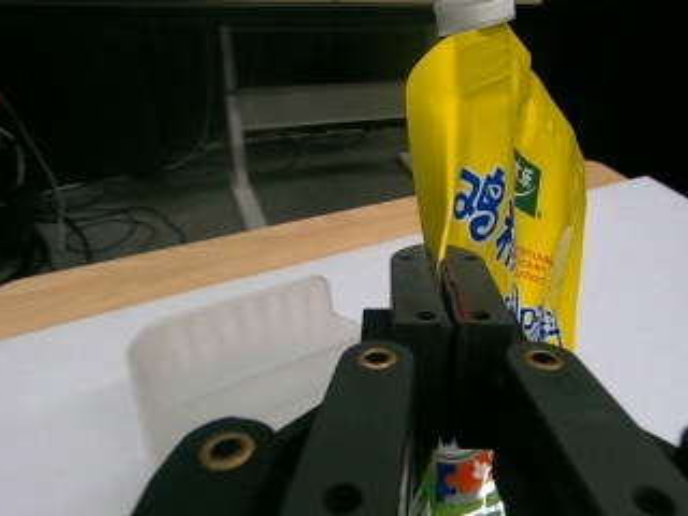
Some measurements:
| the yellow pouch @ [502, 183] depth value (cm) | 12.1 |
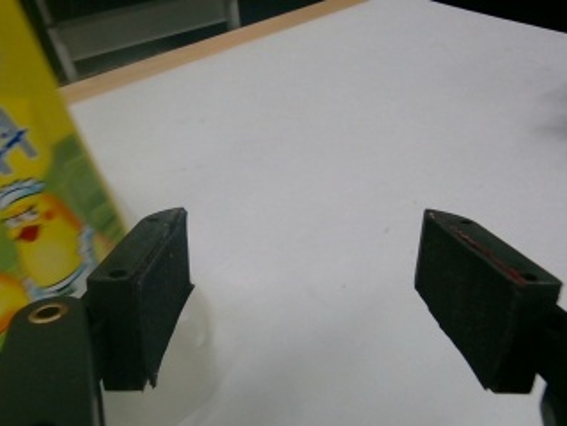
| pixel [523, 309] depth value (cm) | 6.9 |
